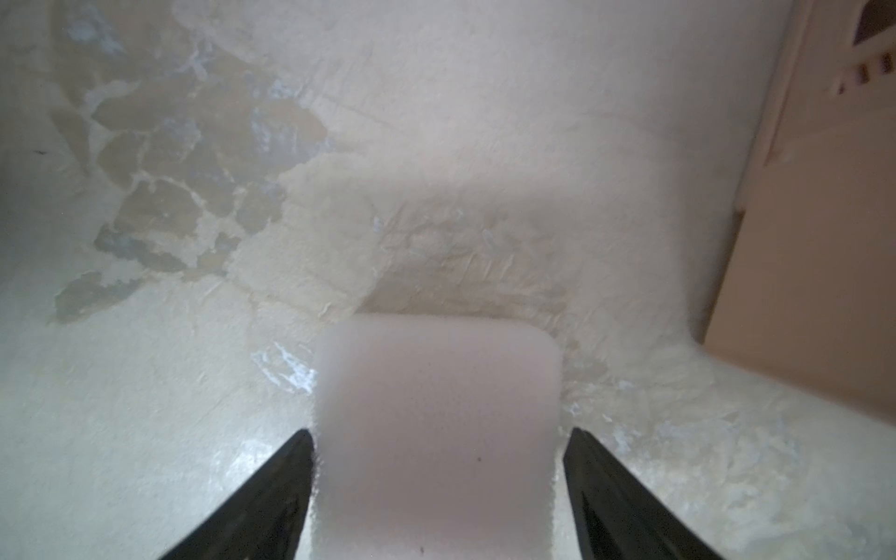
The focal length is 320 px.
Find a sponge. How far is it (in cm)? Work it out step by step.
Location: (437, 405)
Edge pixels: (315, 436), (557, 438)
Apparent size = √((557 − 315)² + (438 − 436)²) = 242 px
Real size ≈ 7.1 cm
Depth = focal length × real size / apparent size = 320 × 7.1 / 242 = 9.4 cm
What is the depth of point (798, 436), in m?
0.117
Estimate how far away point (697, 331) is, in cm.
11.6
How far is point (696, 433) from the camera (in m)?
0.117
